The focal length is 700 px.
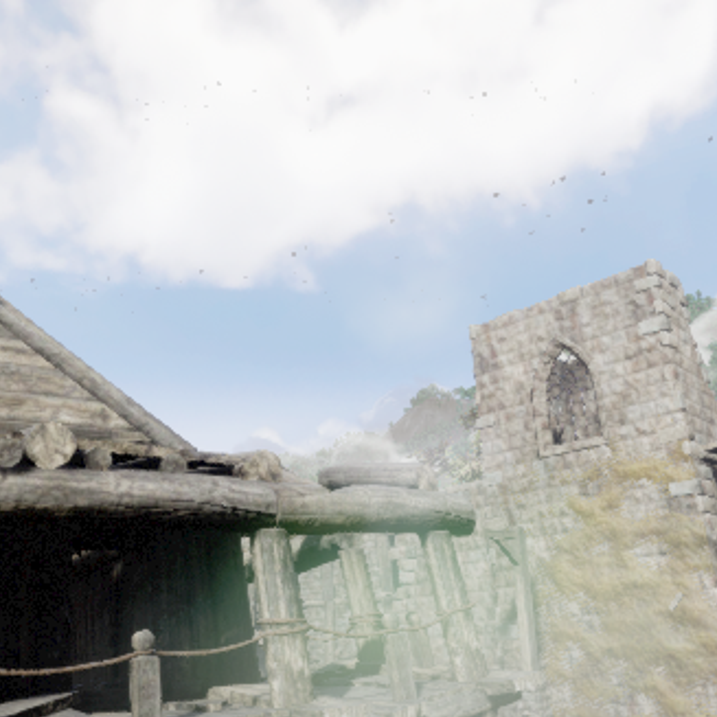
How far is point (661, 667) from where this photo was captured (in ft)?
50.7

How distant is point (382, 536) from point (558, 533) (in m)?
12.1

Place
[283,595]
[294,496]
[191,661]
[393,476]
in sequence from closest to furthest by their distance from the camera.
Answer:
[283,595], [294,496], [191,661], [393,476]

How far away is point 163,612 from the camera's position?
8788mm

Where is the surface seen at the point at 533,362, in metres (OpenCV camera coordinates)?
(5.13, 0.20, 19.83)

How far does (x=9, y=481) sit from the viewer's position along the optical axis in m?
6.42

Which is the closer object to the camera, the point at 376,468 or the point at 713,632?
the point at 376,468

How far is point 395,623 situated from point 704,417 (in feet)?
43.3

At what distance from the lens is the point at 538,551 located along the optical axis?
60.3ft

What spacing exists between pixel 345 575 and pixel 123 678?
14.7 feet

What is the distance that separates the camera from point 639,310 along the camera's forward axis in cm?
1785

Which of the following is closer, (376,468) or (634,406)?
(376,468)

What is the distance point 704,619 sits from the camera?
49.2 ft

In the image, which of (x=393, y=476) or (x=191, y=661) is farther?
(x=393, y=476)

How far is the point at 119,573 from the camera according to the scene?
43.4 feet

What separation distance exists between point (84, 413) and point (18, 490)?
120 inches

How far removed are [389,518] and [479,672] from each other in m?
2.10

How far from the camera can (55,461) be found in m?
6.75

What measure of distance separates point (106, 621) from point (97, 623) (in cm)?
107

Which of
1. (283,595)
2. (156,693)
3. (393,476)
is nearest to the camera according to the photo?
(156,693)

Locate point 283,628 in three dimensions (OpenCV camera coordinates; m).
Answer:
(-0.73, 2.78, 7.16)

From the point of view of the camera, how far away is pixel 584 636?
16900mm

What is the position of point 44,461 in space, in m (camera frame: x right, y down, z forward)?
(-2.84, 0.98, 6.70)
